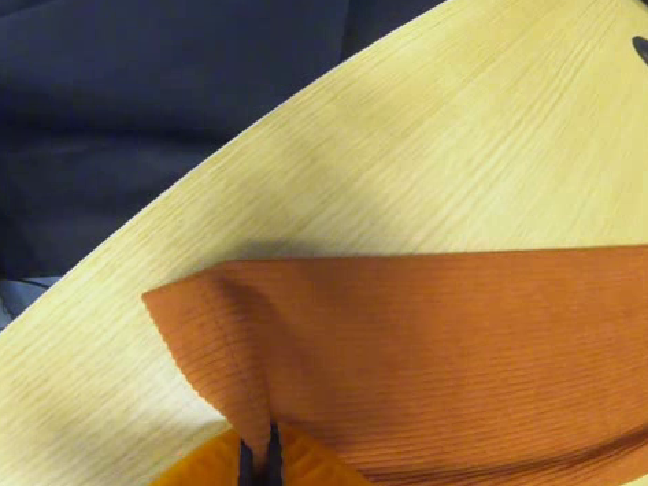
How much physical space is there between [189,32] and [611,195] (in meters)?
0.493

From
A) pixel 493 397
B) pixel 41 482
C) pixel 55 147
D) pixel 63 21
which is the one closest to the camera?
pixel 41 482

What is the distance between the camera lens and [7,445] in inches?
4.34

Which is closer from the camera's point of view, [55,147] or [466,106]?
[466,106]

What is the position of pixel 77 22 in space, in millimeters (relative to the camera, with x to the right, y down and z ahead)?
(-275, -300, 391)

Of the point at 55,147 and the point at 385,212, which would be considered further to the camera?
the point at 55,147

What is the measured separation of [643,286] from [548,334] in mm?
80

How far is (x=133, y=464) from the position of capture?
12.1 cm

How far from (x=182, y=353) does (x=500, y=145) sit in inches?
6.58

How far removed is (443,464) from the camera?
141mm

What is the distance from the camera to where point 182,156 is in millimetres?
660

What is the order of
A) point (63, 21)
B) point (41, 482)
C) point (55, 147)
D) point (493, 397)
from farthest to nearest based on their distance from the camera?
point (55, 147) → point (63, 21) → point (493, 397) → point (41, 482)

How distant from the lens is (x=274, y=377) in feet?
0.455

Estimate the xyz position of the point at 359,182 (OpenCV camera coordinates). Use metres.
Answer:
(0.014, -0.026, 0.167)

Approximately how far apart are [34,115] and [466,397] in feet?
2.119

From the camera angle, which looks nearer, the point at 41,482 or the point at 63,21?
the point at 41,482

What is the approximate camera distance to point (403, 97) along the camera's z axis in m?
0.185

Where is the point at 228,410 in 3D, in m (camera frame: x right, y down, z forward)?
(-0.030, 0.061, 0.128)

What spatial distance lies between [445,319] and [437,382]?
0.027 m

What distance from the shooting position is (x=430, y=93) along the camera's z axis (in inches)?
7.46

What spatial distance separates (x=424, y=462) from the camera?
0.140 meters

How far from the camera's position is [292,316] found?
0.478 ft

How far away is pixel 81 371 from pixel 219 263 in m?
0.065
